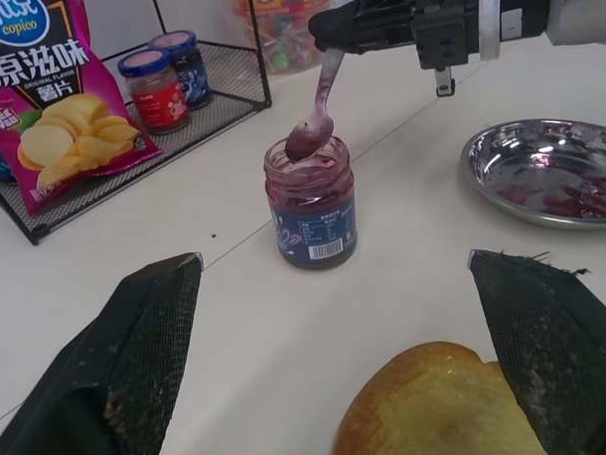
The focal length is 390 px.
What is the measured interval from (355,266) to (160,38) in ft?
1.314

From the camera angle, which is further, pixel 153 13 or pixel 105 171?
pixel 153 13

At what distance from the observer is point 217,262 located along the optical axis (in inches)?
11.78

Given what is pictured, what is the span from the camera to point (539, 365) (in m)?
0.072

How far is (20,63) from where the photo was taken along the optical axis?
0.315m

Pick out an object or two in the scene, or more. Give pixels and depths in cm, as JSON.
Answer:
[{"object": "spoon", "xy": [318, 114], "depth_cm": 24.1}, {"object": "jam", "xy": [312, 199], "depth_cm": 23.7}]

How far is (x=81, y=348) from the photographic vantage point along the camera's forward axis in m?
0.061

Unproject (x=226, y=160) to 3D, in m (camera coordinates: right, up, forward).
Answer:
(-0.081, 0.070, 0.413)

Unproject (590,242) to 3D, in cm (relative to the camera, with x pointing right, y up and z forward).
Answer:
(19.6, -1.1, 26.4)

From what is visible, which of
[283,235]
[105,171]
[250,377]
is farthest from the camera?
[105,171]

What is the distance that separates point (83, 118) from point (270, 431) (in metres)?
0.312

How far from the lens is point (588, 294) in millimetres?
66

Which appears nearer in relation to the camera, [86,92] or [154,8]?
[86,92]

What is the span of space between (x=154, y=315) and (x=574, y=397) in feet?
0.241

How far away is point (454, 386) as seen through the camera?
18.4 cm

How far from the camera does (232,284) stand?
28.1 cm

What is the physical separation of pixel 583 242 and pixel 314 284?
0.186m

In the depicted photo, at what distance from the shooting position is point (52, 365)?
0.060 m
